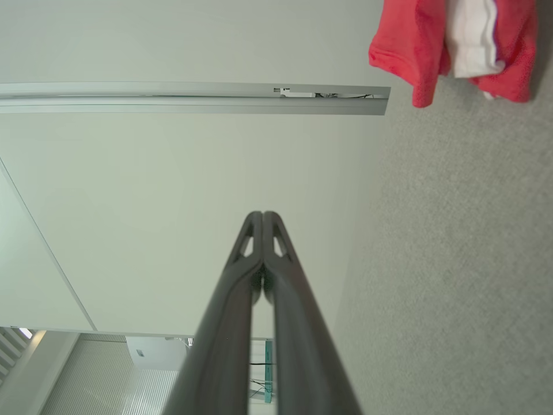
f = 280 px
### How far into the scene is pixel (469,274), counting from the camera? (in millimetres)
About 189 mm.

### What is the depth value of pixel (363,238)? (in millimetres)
Pixel (363,238) sits about 422 mm away.

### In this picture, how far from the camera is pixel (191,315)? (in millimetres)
Estimated at 1149 mm.

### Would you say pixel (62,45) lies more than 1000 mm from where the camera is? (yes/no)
No.

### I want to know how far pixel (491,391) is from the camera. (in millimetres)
168 mm.

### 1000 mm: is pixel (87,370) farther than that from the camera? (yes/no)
Yes.

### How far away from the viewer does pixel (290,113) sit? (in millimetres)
I'd estimate 660 mm.

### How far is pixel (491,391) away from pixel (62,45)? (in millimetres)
About 859 mm apart.

